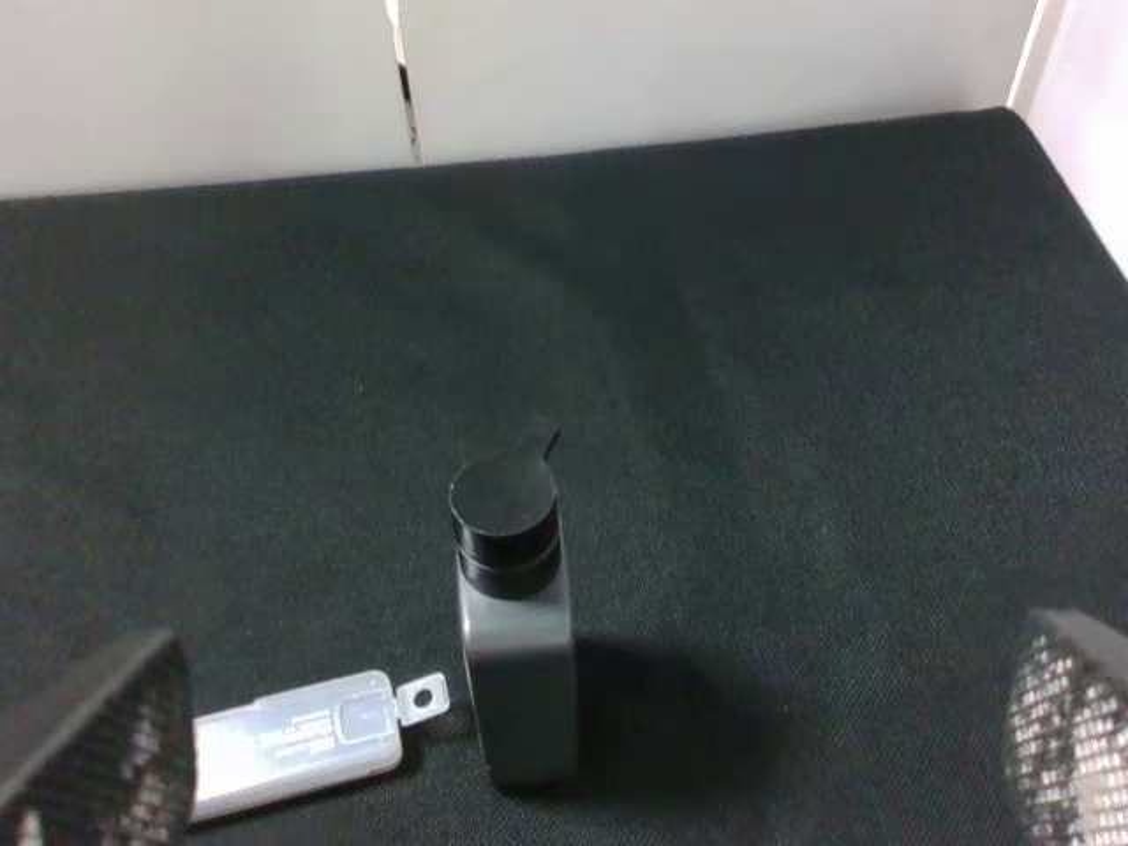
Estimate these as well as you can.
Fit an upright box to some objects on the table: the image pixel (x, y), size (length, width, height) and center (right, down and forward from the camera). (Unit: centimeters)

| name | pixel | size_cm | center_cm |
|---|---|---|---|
| gray bottle | [512, 566] | [4.8, 3.2, 13.4] | [-1.5, 6.9, 34.6] |

